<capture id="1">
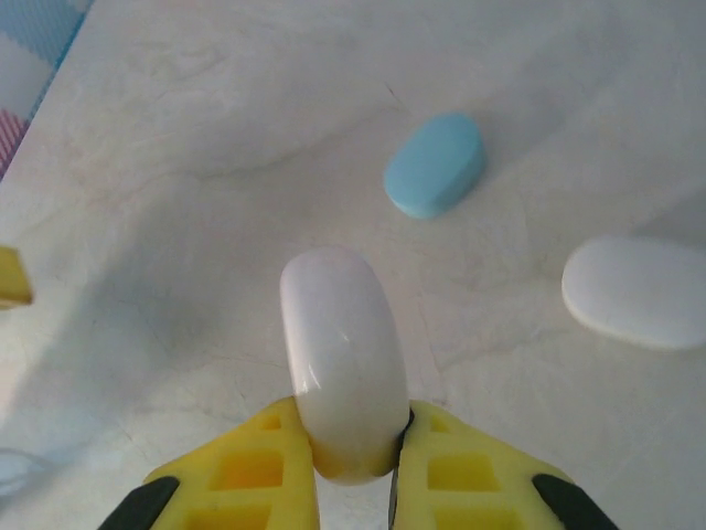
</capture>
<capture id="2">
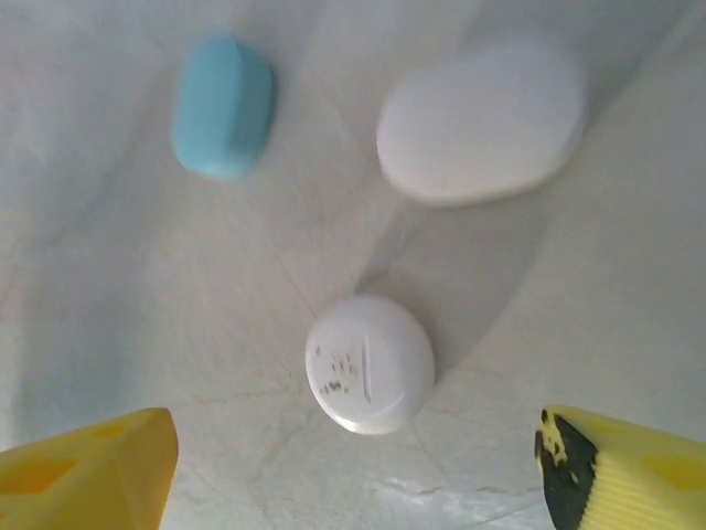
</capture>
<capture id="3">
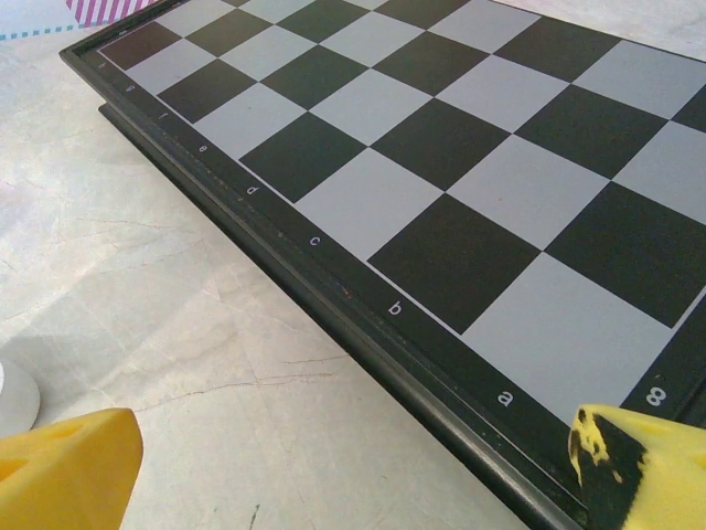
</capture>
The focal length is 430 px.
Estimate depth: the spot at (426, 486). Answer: Roughly 141 millimeters from the viewpoint.
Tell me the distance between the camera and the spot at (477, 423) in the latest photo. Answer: Depth: 112 millimeters.
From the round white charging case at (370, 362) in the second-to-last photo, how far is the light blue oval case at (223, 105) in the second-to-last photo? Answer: I'd say 118 millimeters.
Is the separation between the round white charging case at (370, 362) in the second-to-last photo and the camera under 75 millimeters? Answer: no
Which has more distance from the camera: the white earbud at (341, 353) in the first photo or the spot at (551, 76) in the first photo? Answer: The spot at (551, 76) in the first photo, it's more distant.
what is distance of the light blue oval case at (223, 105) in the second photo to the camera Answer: About 177 millimeters.
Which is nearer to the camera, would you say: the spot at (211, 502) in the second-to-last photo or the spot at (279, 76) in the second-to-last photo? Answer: The spot at (279, 76) in the second-to-last photo, I think.
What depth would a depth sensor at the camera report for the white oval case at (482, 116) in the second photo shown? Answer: The white oval case at (482, 116) in the second photo shown sits about 119 millimeters away.
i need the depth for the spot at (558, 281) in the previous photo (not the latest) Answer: Maybe 133 millimeters.
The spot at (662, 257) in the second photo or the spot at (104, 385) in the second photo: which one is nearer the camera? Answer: The spot at (662, 257) in the second photo, it seems.
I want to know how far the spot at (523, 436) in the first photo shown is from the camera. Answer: I'd estimate 197 millimeters.
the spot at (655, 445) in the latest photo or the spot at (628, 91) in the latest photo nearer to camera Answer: That would be the spot at (655, 445) in the latest photo.
